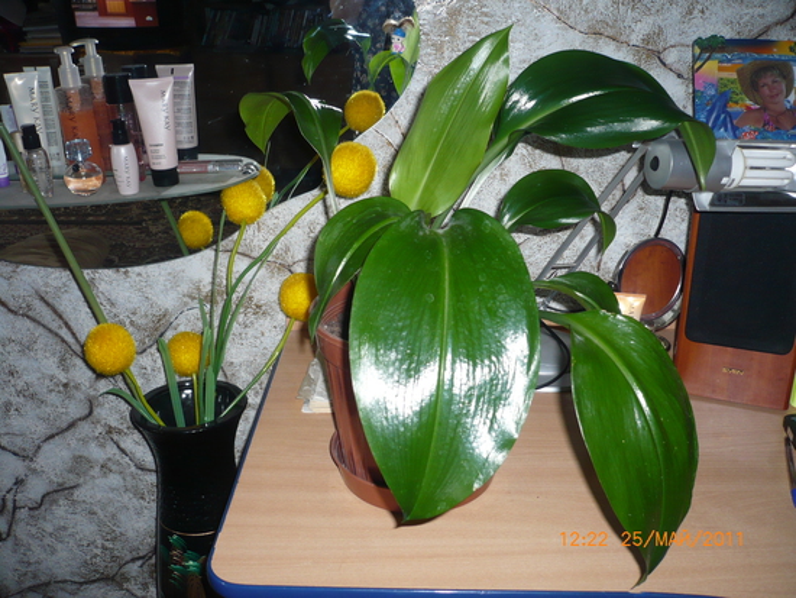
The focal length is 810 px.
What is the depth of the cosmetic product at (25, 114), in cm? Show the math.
Endpoints: (33, 70), (43, 148)
Physical size ≈ 11.4 cm
Size in the image = sqrt((43 - 33)^2 + (148 - 70)^2) = 79 px
Depth = focal length * physical size / size in the image = 810 * 11.4 / 79 = 116.9 cm
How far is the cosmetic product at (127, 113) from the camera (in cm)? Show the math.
Endpoints: (117, 72), (141, 181)
Physical size ≈ 15.8 cm
Size in the image = sqrt((141 - 117)^2 + (181 - 72)^2) = 112 px
Depth = focal length * physical size / size in the image = 810 * 15.8 / 112 = 114.3 cm
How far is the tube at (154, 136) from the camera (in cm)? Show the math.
Endpoints: (150, 78), (158, 187)
Physical size ≈ 15.3 cm
Size in the image = sqrt((158 - 150)^2 + (187 - 78)^2) = 109 px
Depth = focal length * physical size / size in the image = 810 * 15.3 / 109 = 113.7 cm
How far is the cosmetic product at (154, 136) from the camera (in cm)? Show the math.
Endpoints: (150, 78), (158, 187)
Physical size ≈ 15.2 cm
Size in the image = sqrt((158 - 150)^2 + (187 - 78)^2) = 109 px
Depth = focal length * physical size / size in the image = 810 * 15.2 / 109 = 113.0 cm
